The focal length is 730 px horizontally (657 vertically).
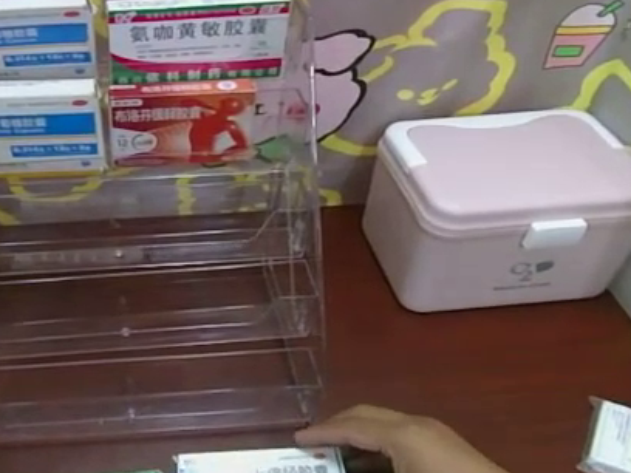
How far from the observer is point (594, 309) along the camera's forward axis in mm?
811

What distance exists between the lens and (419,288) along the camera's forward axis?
2.481ft

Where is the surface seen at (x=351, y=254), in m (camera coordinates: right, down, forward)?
(0.037, 0.021, 0.820)

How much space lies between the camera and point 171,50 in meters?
0.529

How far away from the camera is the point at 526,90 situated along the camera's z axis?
0.802 meters

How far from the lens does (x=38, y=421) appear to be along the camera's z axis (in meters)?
0.585

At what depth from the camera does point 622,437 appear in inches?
26.35

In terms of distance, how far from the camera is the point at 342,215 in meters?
0.855

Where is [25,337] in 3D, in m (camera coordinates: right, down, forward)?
(-0.272, 0.109, 0.660)

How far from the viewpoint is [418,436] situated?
1.813 feet

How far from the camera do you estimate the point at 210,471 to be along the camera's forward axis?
571mm
